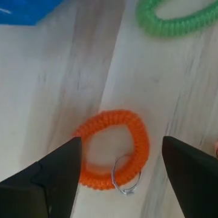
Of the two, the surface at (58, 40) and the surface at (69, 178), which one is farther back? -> the surface at (58, 40)
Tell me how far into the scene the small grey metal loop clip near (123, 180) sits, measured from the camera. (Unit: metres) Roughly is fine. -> 0.12 meters
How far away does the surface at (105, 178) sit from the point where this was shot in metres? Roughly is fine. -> 0.12 meters
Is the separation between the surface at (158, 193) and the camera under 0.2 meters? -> yes
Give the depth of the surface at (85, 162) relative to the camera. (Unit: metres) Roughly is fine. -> 0.13 meters
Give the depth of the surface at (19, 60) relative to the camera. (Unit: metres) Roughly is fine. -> 0.12 meters
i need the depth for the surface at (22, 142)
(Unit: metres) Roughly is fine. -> 0.13 meters
